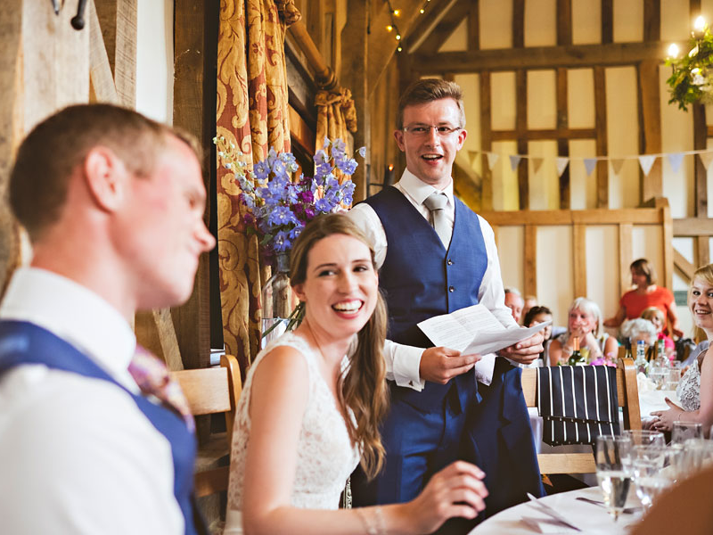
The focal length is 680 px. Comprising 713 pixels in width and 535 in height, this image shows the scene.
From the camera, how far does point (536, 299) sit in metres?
8.25

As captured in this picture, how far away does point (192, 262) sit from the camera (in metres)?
0.75

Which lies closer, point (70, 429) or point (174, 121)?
point (70, 429)

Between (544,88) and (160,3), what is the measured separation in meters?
7.30

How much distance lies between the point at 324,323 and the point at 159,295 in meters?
0.75

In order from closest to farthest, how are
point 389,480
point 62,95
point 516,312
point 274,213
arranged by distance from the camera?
point 62,95 → point 389,480 → point 274,213 → point 516,312

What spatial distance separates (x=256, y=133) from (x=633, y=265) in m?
5.26

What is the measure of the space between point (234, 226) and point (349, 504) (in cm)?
101

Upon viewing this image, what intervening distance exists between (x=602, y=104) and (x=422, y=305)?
770cm

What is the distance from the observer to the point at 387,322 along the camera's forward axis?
176cm

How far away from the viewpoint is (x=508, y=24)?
883 centimetres

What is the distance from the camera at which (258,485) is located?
1107 millimetres

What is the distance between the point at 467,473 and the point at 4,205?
30.7 inches

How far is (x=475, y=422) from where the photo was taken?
1.86 metres

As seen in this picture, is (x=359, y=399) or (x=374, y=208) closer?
(x=359, y=399)

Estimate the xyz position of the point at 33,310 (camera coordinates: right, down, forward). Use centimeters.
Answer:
(-30, 4, 62)

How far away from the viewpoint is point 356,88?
5463 mm

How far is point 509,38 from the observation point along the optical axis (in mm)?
8826

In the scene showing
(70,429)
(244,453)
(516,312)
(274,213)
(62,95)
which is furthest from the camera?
(516,312)

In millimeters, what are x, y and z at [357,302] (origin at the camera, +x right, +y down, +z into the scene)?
(3, 76, 1458)

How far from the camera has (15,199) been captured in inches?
27.9

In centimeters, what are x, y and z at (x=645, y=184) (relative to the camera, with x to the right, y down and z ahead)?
(356, -103, 843)

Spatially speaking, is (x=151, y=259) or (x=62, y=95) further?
(x=62, y=95)
